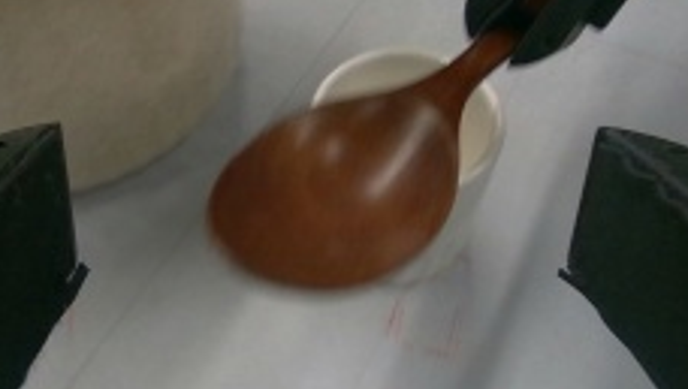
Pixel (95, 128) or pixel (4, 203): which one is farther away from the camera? Pixel (95, 128).
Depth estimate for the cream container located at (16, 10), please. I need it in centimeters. 18.0 centimeters.
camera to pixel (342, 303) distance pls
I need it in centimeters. 25.8 centimeters.
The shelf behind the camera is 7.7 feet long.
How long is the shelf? 7.7 feet
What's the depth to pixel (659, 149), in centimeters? 9.4 centimeters.
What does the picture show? A brown wooden spoon is held by a dark gripper in front of a white cup on a pale surface, with part of a large beige object at the upper left.
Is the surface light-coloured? Yes, the surface is a pale whitish grey.
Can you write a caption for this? A glossy wooden spoon hovers near a white cup.
